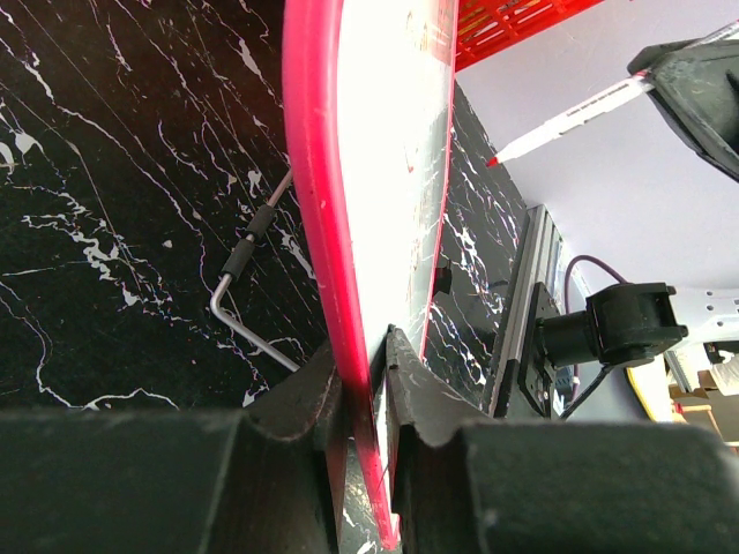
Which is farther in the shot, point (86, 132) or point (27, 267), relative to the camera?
point (86, 132)

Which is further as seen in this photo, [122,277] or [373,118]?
[122,277]

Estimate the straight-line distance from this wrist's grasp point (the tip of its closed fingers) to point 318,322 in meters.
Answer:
0.158

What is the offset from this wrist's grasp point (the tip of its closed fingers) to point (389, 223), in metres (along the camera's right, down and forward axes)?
(0.008, -0.037, -0.012)

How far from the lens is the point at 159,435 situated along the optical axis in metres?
0.033

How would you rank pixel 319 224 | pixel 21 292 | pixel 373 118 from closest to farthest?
1. pixel 319 224
2. pixel 373 118
3. pixel 21 292

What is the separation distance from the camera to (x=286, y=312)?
0.285 metres

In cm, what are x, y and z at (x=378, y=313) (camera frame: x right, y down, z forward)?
(0.2, 0.9, 12.6)

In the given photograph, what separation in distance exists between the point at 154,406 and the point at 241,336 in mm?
61

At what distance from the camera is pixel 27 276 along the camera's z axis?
186 mm

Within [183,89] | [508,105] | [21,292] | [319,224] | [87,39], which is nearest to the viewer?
[319,224]

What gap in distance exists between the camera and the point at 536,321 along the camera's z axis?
1.828 ft

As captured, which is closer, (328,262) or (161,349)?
(328,262)

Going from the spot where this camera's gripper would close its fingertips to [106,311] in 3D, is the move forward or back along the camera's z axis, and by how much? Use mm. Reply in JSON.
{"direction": "forward", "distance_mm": 56}

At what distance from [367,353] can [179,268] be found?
0.167 metres

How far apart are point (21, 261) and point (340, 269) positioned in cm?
17.7

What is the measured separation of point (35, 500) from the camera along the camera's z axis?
30 millimetres

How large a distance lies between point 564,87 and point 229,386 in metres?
0.645

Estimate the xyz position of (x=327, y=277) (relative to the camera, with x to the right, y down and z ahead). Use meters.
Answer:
(-0.008, -0.001, 0.079)

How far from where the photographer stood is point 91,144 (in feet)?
0.727

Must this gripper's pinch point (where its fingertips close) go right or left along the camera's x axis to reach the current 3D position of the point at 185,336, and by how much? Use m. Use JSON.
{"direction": "left", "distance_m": 0.093}

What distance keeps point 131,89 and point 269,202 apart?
0.100 meters

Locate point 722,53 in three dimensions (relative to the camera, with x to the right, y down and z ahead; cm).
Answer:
(16.0, -10.4, 20.4)

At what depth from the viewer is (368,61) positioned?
0.097 m

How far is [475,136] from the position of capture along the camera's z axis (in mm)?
637

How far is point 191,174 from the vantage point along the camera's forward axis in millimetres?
260

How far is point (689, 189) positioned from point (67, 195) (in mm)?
794
